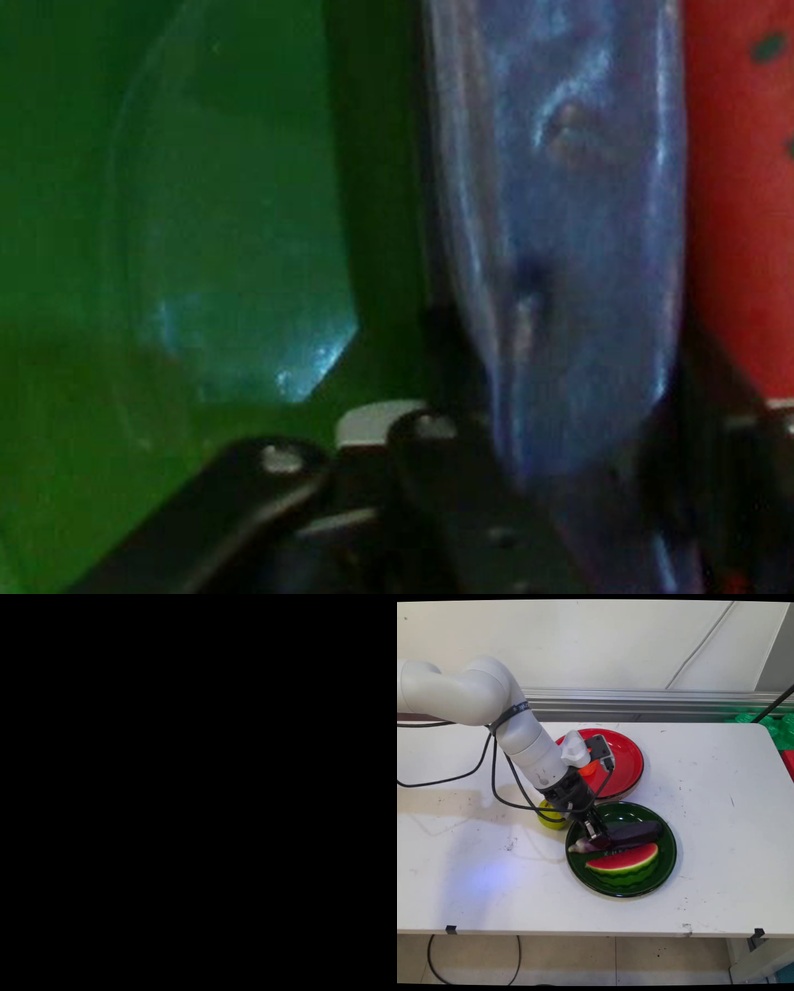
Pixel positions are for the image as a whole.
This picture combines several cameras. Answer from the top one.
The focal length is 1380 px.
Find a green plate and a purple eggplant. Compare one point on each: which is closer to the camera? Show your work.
Green plate: at (69, 285), depth: about 19.6 cm
Purple eggplant: at (554, 33), depth: about 17.1 cm
Comparison: 17.1 < 19.6
Closer to the camera: purple eggplant
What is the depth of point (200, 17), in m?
0.212
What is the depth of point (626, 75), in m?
0.171
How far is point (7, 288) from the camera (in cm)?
18.6
